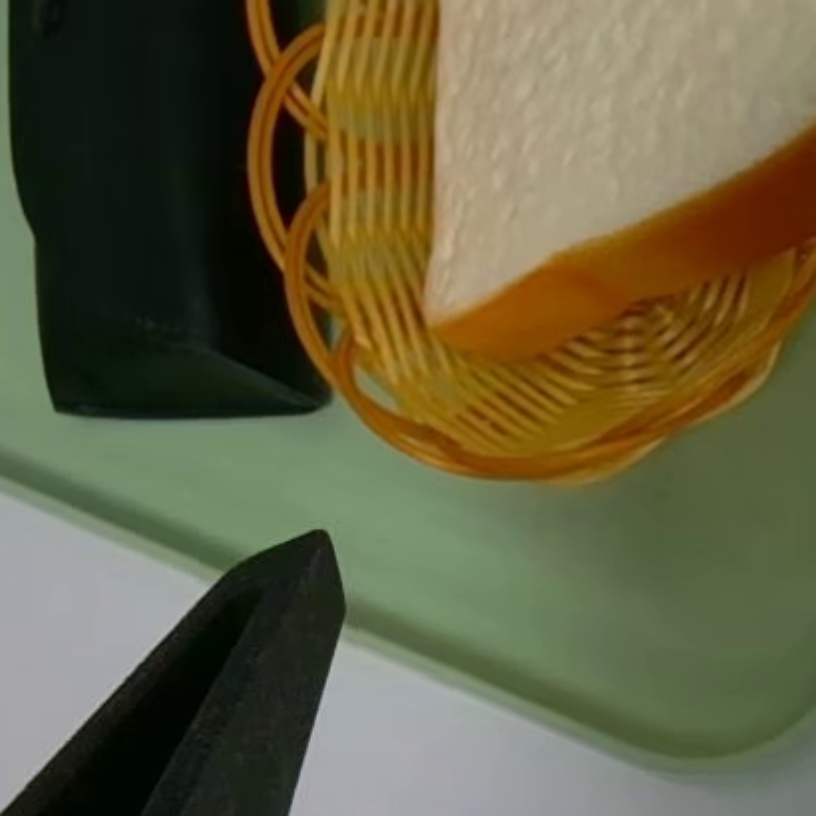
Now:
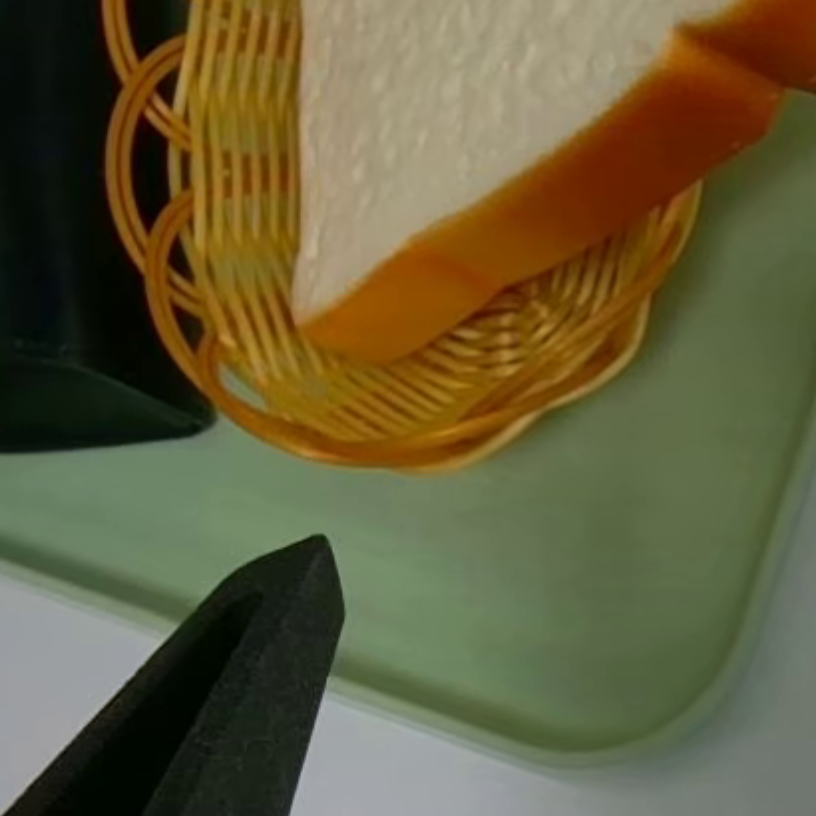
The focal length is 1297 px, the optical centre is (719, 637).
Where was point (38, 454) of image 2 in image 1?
[154, 421]
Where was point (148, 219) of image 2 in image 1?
[287, 216]
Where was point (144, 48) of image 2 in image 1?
[285, 38]
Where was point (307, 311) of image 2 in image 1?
[440, 312]
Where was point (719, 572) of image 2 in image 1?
out of view
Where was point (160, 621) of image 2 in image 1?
hidden
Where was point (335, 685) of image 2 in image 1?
[444, 672]
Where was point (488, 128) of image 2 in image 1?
[641, 155]
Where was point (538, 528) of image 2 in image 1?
[650, 530]
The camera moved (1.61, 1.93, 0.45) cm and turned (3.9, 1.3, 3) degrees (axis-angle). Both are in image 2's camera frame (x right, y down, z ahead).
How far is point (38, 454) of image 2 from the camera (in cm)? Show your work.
Match in image 1: (154, 421)
Lens distortion: small
Corrected for the turn = (154, 421) rotated by (-3.9, -1.3, -3) degrees = (115, 540)
Shift in y = 540 - 454 = 86 px
Pixels from centre = 540 - 637 = -97 px
Depth = (focal length · move down - pixels from centre · move ahead) / shift = (1297 · 1.93 - (-97) · 0.45) / 86 = (2503.21 - (-43.65)) / 86 = 2546.86 / 86 = 29.6 cm
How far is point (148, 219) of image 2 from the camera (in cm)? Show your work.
Match in image 1: (287, 216)
Lens distortion: small
Corrected for the turn = (287, 216) rotated by (-3.9, -1.3, -3) degrees = (244, 332)
Shift in y = 332 - 219 = 113 px
Pixels from centre = 332 - 637 = -305 px
Depth = (focal length · move down - pixels from centre · move ahead) / shift = (1297 · 1.93 - (-305) · 0.45) / 113 = (2503.21 - (-137.25)) / 113 = 2640.46 / 113 = 23.4 cm
